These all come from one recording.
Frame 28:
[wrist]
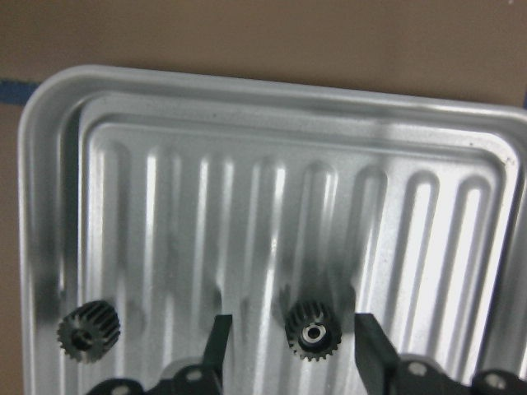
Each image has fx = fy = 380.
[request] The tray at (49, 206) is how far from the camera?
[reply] About 14.6 cm.
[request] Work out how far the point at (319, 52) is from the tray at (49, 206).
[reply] Roughly 11.7 cm.
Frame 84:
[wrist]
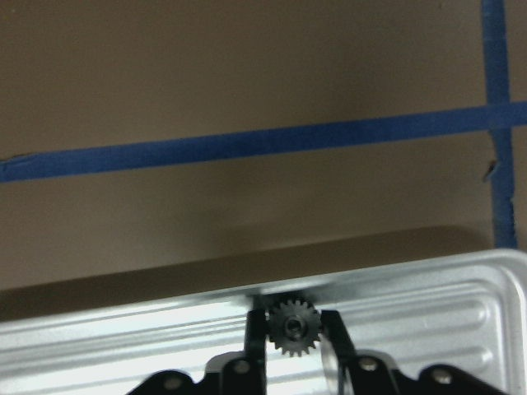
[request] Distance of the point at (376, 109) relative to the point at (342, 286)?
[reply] About 7.3 cm apart.
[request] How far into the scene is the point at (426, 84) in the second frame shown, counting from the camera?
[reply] I'd say 15.4 cm.
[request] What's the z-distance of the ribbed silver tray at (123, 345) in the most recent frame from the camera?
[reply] It's about 15.4 cm away.
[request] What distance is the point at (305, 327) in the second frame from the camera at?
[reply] Looks like 14.6 cm.
